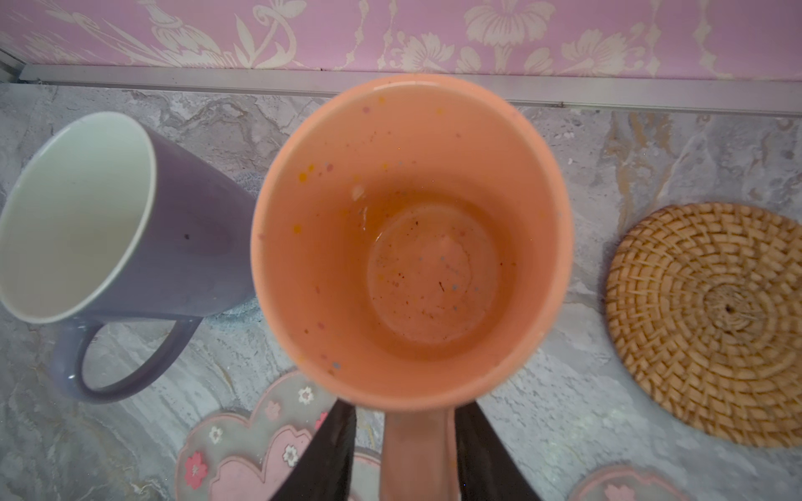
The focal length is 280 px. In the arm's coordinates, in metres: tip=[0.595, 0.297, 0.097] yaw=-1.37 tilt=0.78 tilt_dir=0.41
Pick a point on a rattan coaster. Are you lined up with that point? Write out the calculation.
Rattan coaster: at (706, 277)
Spot straight below the gripper: (400, 405)
Offset right in the picture ≈ 0.144 m
Offset up in the picture ≈ 0.045 m
Picture right, in the arm's axes = (cos(yaw), sin(yaw)) = (cos(-1.37), sin(-1.37)) = (0.199, -0.980)
Picture up, in the arm's axes = (-sin(yaw), cos(yaw)) = (0.980, 0.199)
Move = offset right × picture right + offset up × picture up = 0.144 × (0.199, -0.980) + 0.045 × (0.980, 0.199) = (0.073, -0.132) m
Target = tip + move = (0.595, 0.297) + (0.073, -0.132) = (0.668, 0.165) m
Distance to move = √(0.073² + (-0.132)²) = 0.151 m
Lined up (within 0.02 m)? 0.151 ≥ 0.02, so no
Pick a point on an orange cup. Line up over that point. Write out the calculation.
Orange cup: at (413, 235)
Spot straight below the gripper: (400, 405)
Offset right in the picture ≈ -0.002 m
Offset up in the picture ≈ 0.074 m
Picture right, in the arm's axes = (cos(yaw), sin(yaw)) = (cos(-1.37), sin(-1.37)) = (0.199, -0.980)
Picture up, in the arm's axes = (-sin(yaw), cos(yaw)) = (0.980, 0.199)
Move = offset right × picture right + offset up × picture up = -0.002 × (0.199, -0.980) + 0.074 × (0.980, 0.199) = (0.072, 0.017) m
Target = tip + move = (0.595, 0.297) + (0.072, 0.017) = (0.667, 0.314) m
Distance to move = √(0.072² + 0.017²) = 0.074 m
Lined up to begin with (within 0.02 m)? 0.074 ≥ 0.02, so no
